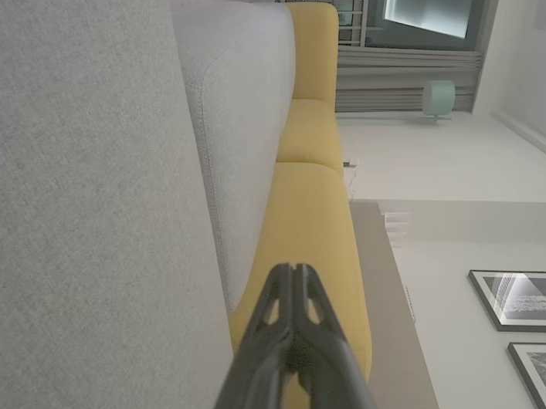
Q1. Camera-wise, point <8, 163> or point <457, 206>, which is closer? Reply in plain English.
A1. I'd say point <8, 163>.

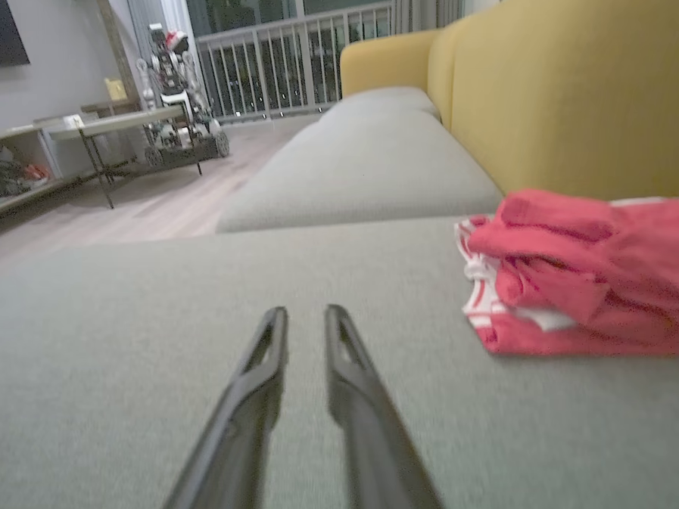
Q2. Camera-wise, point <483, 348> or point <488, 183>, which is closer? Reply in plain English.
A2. I'd say point <483, 348>.

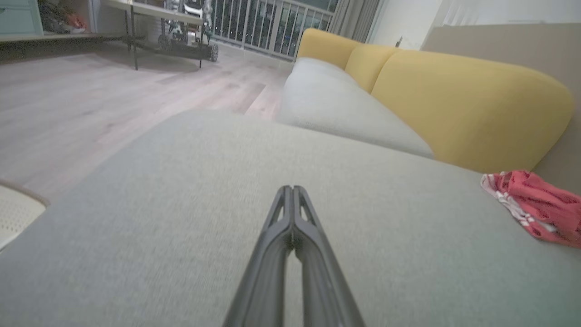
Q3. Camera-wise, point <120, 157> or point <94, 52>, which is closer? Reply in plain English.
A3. I'd say point <120, 157>.

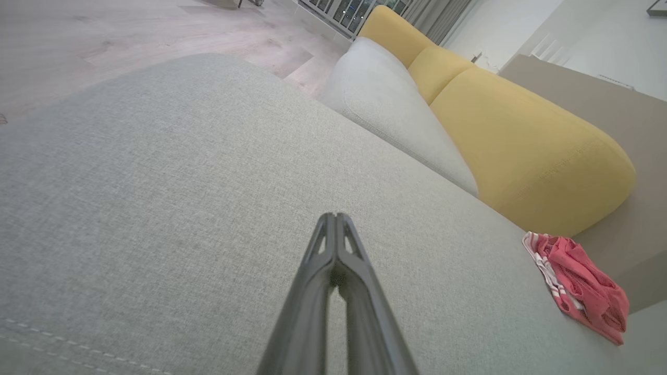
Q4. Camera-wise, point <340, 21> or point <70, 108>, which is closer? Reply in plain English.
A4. I'd say point <70, 108>.

